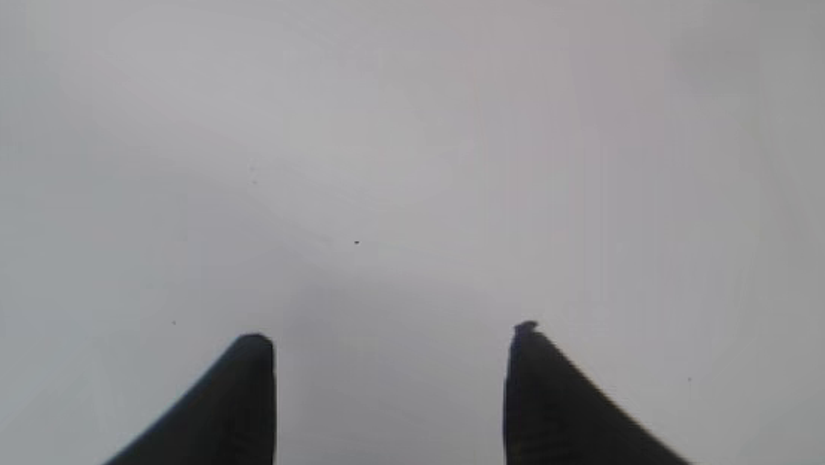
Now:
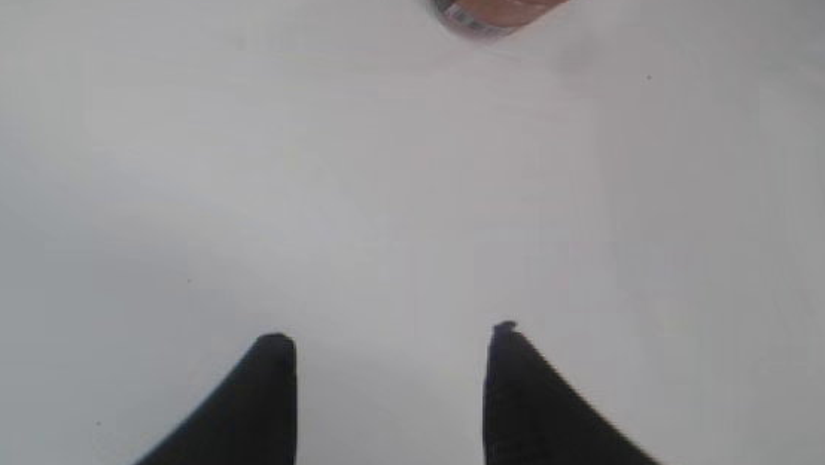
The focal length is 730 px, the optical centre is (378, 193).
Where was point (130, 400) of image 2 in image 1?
[209, 302]
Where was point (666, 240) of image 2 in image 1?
[760, 133]
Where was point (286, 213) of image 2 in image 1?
[354, 115]
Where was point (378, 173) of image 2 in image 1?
[448, 70]
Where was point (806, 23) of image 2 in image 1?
out of view
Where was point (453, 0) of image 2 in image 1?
out of view
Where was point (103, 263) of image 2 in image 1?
[174, 168]
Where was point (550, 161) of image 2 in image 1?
[633, 51]
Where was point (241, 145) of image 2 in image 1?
[305, 44]
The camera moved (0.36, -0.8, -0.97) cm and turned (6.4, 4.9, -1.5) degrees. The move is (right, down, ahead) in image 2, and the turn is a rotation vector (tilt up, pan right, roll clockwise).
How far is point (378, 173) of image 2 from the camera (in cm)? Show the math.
Match in image 1: (448, 70)
Lens distortion: small
Without the rotation = (448, 70) rotated by (-6.4, -4.9, 1.5) degrees = (387, 154)
Parallax in y = 154 - 173 = -19 px
Pixels from centre = 154 - 193 = -39 px
Depth = (focal length * move down - pixels from centre * move ahead) / parallax = (730 * (-0.8) - (-39) * (-0.97)) / (-19) = (-584 - 37.83) / (-19) = -621.83 / (-19) = 32.7 cm
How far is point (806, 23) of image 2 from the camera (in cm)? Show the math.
Match in image 1: out of view, so can't triangulate
Depth: about 38.1 cm
